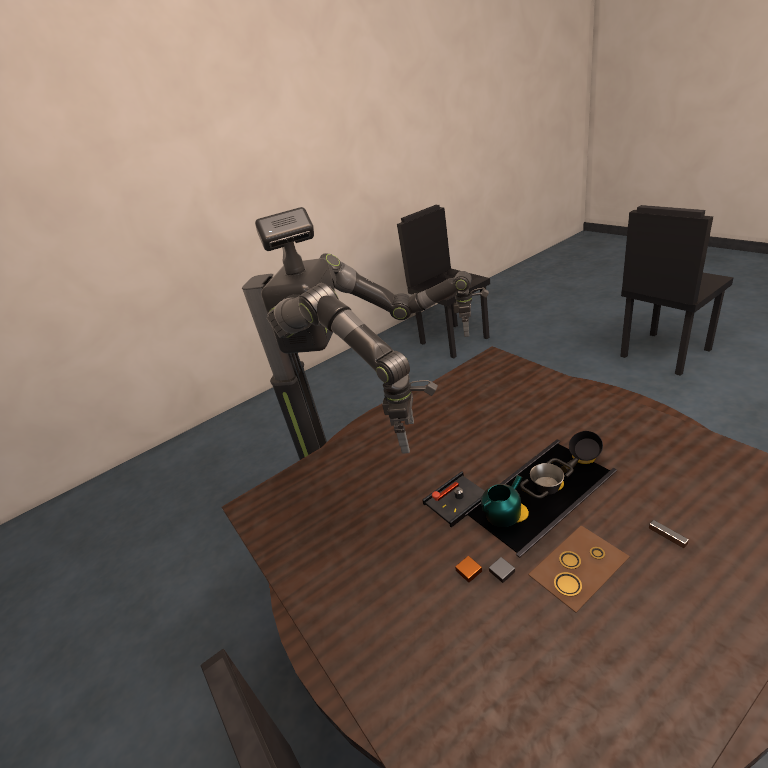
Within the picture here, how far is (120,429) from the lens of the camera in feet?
10.46

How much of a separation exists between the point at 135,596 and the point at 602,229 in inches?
211.97

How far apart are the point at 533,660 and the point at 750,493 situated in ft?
2.55

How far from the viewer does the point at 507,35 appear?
12.801 ft

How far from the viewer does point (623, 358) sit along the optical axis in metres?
3.23

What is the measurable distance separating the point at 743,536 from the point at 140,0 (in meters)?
3.47

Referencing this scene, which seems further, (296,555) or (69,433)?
(69,433)

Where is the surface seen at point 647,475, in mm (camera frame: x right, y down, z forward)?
(780, 271, 1413)

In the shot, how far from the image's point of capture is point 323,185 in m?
3.42

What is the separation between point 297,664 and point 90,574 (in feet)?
6.32

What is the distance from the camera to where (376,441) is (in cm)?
177.0

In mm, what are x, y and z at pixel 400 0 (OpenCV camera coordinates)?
(113, -2638, 3284)

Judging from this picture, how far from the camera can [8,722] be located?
1.92 metres

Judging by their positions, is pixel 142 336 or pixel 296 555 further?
pixel 142 336

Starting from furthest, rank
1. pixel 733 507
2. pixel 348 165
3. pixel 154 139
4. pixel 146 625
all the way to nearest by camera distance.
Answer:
pixel 348 165 → pixel 154 139 → pixel 146 625 → pixel 733 507

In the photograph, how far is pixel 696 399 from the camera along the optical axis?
2.77m

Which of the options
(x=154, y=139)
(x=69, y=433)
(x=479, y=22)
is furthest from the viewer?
(x=479, y=22)

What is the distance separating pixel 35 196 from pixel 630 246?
3.30 meters

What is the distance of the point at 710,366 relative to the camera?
299.7 cm

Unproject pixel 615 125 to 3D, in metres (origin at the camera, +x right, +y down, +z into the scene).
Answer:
(2.262, -2.526, 4.665)

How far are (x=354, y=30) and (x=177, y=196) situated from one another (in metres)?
1.63

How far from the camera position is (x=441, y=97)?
374.2cm

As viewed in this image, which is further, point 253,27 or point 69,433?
point 69,433
